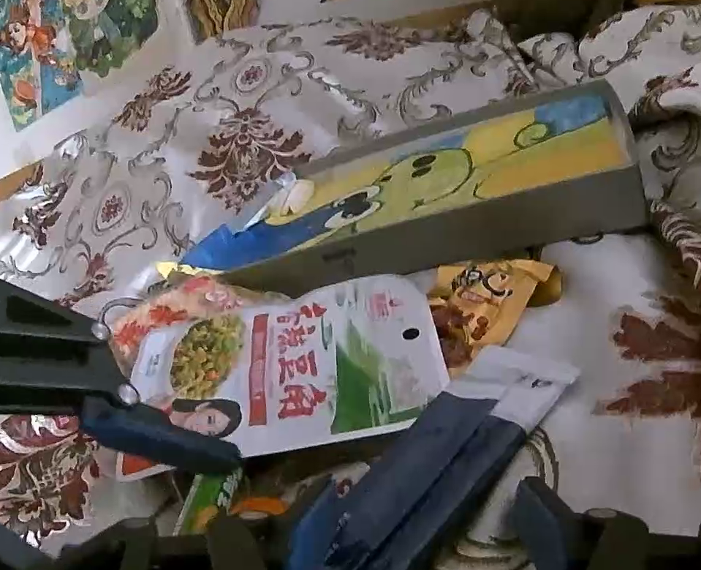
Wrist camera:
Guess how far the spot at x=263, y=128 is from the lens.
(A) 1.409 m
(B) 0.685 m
B
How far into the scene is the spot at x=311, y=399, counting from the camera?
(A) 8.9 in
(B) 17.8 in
A
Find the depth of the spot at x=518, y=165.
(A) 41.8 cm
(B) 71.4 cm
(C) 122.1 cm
A
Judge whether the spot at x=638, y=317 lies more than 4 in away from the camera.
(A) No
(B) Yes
B
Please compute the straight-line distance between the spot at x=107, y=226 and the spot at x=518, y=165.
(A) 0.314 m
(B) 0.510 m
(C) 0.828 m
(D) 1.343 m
B
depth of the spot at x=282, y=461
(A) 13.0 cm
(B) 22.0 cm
B
